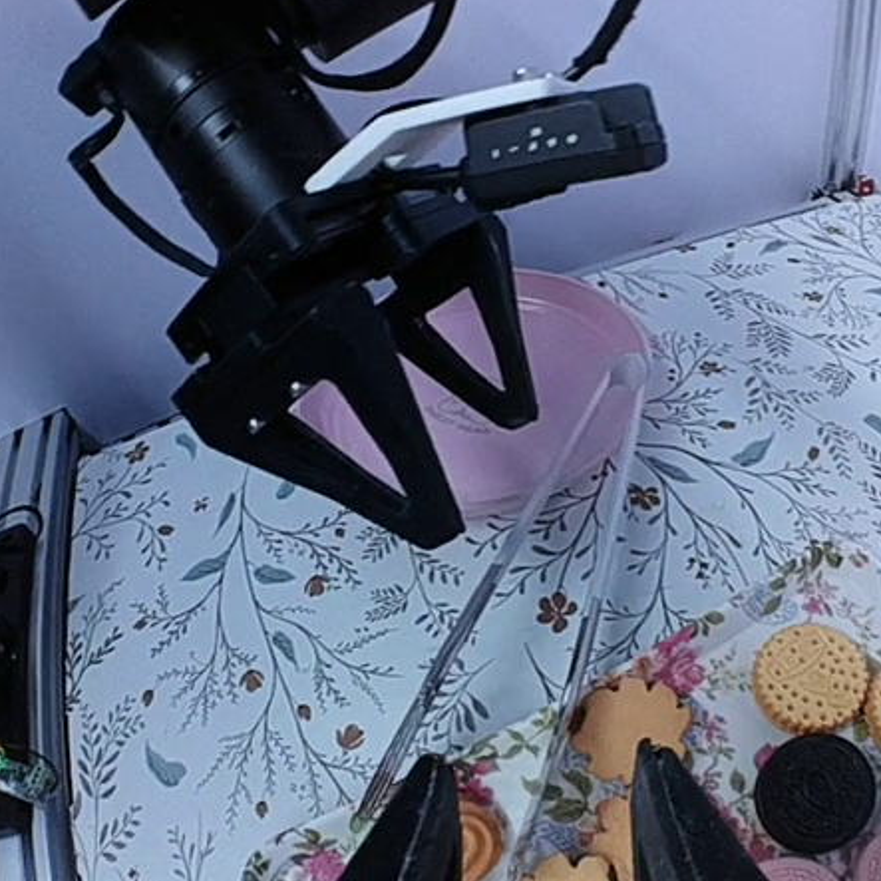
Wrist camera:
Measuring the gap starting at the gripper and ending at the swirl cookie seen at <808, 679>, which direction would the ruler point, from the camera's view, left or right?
Right.
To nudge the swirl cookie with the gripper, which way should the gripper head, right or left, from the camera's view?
Right.
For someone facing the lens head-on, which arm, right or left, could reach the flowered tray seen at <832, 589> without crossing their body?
Left.
